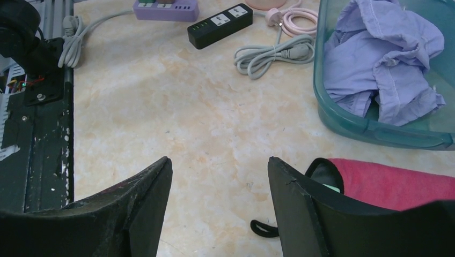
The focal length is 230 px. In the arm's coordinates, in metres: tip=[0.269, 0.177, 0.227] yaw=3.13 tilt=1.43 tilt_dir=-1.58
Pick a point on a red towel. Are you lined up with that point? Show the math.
Red towel: at (395, 188)
Where the gripper would land if lowered straight down: (226, 224)
Gap right in the image ≈ 0.244 m
Gap up in the image ≈ 0.042 m
Image right, in the arm's axes = (cos(yaw), sin(yaw)) = (cos(3.13), sin(3.13)) = (-1.000, 0.012)
Image up, in the arm's axes = (-sin(yaw), cos(yaw)) = (-0.012, -1.000)
Move = gap right * image right + gap up * image up = 0.244 * (-1.000, 0.012) + 0.042 * (-0.012, -1.000) = (-0.245, -0.039) m
Target = tip + move = (0.269, 0.177) + (-0.245, -0.039) = (0.024, 0.138) m
Length of the move = sqrt((-0.245)^2 + (-0.039)^2) = 0.248 m
Lined up (within 0.02 m)? 0.248 >= 0.02, so no
